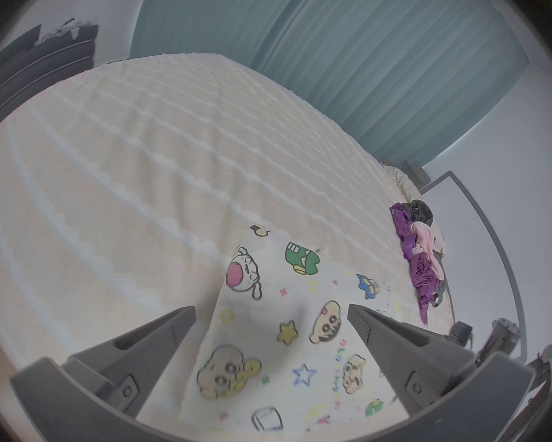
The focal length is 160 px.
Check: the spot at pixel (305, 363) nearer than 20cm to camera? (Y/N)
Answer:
Y.
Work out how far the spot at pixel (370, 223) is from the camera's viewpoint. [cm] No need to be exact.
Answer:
It's roughly 43cm from the lens.
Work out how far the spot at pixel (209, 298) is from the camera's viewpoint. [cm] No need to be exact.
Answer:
About 14cm from the camera.
